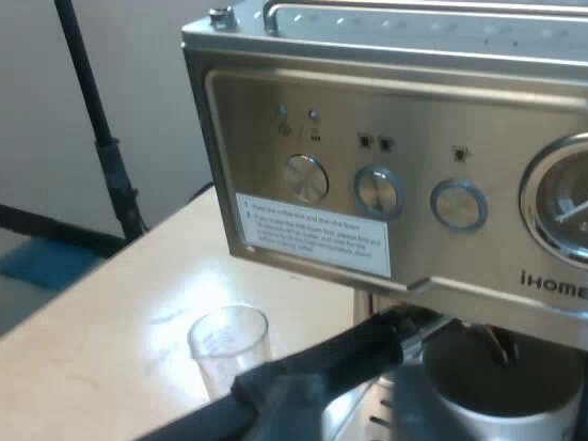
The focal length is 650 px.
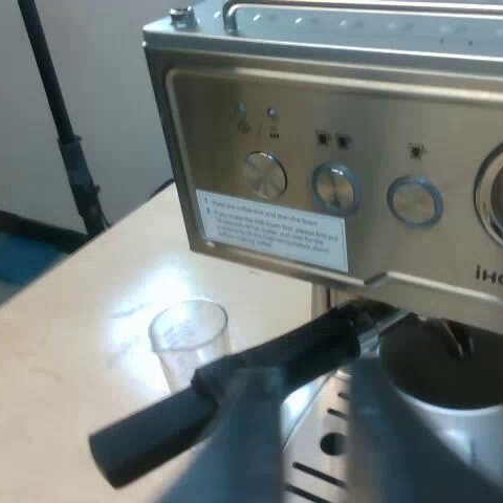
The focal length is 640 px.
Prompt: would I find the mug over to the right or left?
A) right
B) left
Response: A)

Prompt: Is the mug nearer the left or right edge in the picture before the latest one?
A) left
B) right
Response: B)

